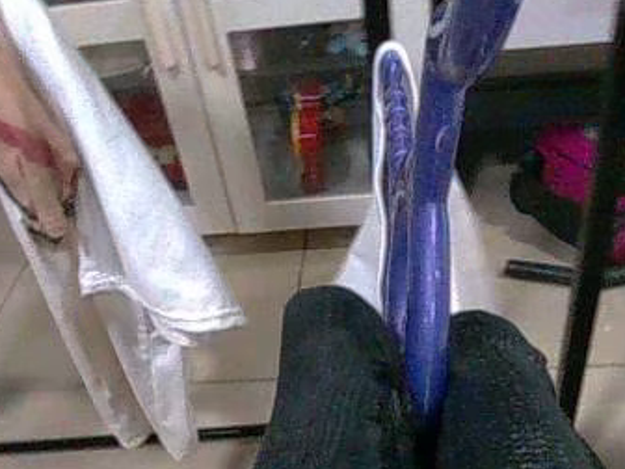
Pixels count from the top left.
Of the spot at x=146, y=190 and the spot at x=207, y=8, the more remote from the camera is the spot at x=207, y=8.
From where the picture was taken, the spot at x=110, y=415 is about 75.5 centimetres away.
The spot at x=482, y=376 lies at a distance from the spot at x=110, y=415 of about 73.6 centimetres.
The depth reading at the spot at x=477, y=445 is 6.5 centimetres.
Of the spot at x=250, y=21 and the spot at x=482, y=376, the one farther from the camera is the spot at x=250, y=21.
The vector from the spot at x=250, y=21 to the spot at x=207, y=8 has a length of 6.4 centimetres.
